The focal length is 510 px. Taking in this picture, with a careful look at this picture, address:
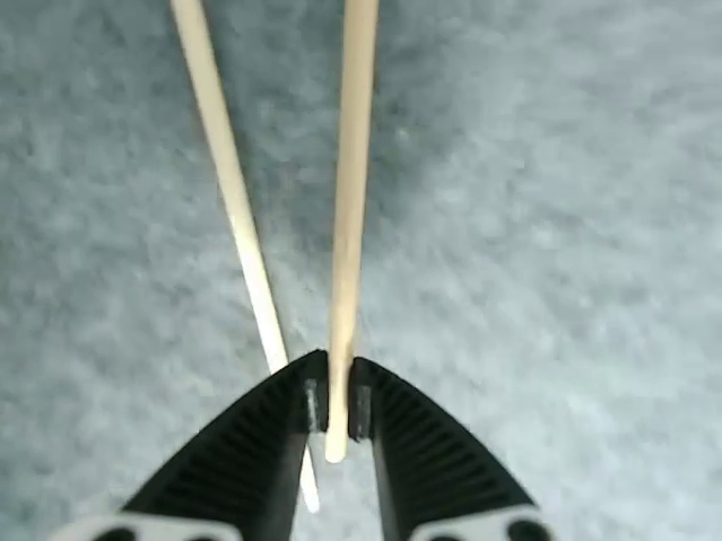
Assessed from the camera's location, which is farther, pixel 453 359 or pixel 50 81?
pixel 453 359

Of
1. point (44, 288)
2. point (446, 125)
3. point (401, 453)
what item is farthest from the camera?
point (44, 288)

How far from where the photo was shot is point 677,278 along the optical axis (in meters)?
0.137

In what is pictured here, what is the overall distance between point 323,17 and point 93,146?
0.066 metres

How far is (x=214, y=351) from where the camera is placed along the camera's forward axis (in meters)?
0.156

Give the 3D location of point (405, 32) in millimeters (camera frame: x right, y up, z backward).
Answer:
(10, 53, -114)

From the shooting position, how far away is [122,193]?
0.445ft

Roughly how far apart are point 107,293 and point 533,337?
0.124m

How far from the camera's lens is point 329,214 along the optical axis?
135 millimetres

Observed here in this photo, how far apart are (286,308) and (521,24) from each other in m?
0.094

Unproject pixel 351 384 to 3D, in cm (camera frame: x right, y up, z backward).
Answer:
(-0.2, -2.6, -11.8)

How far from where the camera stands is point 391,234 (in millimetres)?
136

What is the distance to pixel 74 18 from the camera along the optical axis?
0.117 meters

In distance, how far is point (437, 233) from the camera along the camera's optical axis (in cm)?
13.5

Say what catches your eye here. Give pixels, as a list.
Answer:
- held chopstick (348, 202)

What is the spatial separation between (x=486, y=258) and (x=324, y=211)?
0.045 meters

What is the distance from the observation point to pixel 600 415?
6.28 inches
